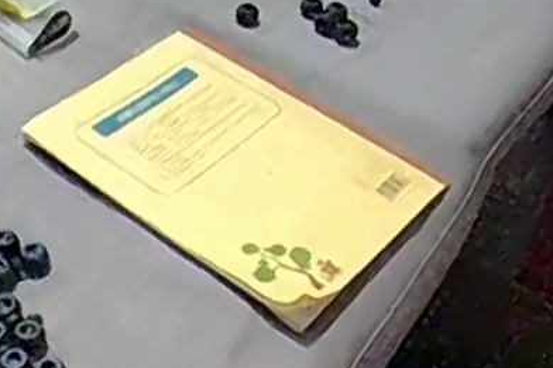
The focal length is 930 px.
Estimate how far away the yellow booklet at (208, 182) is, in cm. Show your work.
Opposite edges: (109, 72), (373, 262)
Actual size ≈ 18.6 cm
Size in the image = √((373 − 109)² + (262 − 72)²) = 325 px
Distance = focal length × actual size ÷ size in the image = 930 × 18.6 ÷ 325 = 53.2 cm
